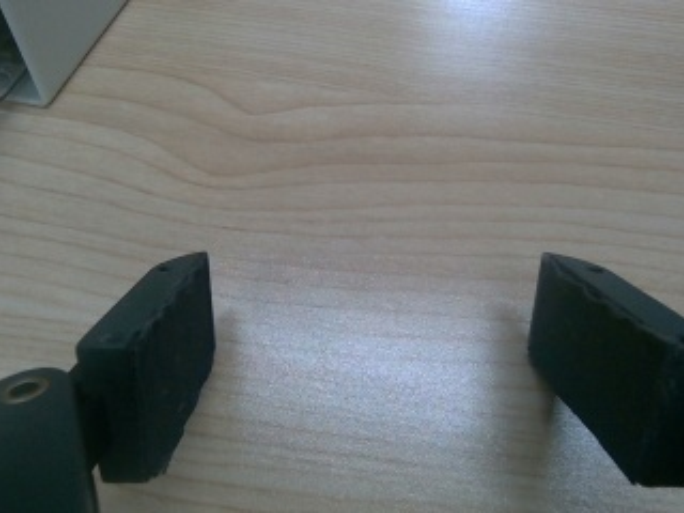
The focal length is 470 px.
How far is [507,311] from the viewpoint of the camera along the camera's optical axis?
4.47 inches

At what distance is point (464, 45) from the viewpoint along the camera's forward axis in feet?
0.521

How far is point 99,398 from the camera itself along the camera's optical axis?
0.210 ft

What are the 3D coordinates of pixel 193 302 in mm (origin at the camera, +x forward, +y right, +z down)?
(82, -26, 8)

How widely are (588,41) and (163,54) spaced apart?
14.6cm

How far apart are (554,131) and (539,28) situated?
48 mm

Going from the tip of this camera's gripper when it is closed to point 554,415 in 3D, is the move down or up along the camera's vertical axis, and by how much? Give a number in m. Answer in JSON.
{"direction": "down", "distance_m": 0.029}

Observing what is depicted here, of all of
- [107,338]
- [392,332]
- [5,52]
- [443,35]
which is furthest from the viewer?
[443,35]

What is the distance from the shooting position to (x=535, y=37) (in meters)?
0.161

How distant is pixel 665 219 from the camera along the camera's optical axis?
127 millimetres

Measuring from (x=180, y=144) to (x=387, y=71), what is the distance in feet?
0.231

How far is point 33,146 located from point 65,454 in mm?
118

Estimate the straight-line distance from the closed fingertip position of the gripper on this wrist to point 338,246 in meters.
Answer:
0.014

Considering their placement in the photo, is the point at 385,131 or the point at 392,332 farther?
the point at 385,131

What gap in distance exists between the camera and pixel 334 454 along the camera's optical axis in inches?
3.83

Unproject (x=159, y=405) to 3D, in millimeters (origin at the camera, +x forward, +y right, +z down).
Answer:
(70, -28, 23)

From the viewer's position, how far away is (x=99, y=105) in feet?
0.471

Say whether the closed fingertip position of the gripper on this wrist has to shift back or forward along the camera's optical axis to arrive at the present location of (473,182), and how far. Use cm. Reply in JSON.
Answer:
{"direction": "forward", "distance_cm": 1.9}

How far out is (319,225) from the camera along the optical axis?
12.4 centimetres

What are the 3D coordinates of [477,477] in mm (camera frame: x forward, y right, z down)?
(96, 28, 46)

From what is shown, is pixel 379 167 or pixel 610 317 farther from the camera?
pixel 379 167

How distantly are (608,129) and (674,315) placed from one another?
9.4 cm

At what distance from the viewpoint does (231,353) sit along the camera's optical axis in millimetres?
107

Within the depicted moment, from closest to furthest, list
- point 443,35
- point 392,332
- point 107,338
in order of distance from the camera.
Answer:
point 107,338 < point 392,332 < point 443,35

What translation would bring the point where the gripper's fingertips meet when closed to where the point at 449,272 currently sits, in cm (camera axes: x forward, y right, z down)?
(0.6, 2.1, -0.2)

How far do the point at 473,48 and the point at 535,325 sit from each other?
108mm

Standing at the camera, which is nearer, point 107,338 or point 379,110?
point 107,338
